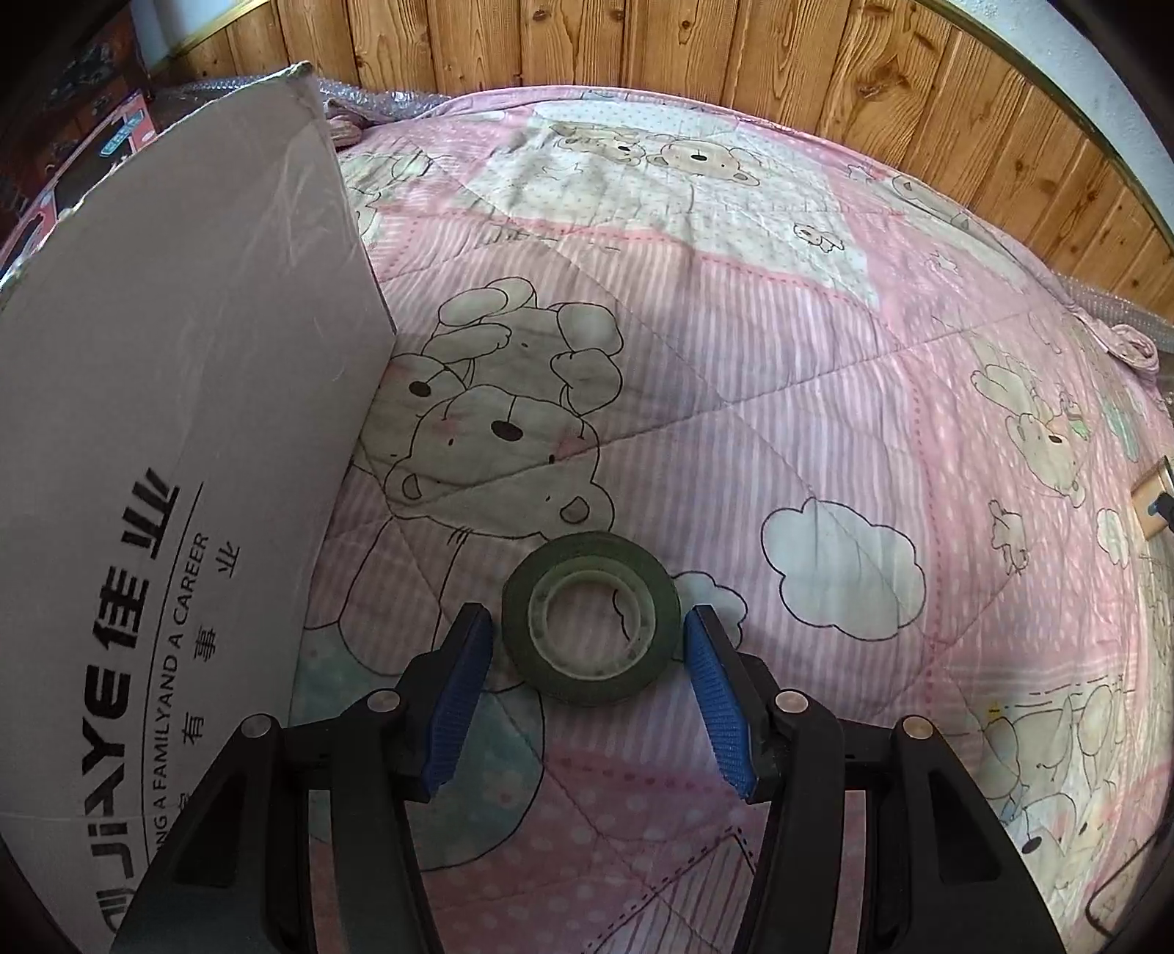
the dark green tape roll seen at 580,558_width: 4.9 centimeters
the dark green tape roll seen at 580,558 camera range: 12.5 centimeters
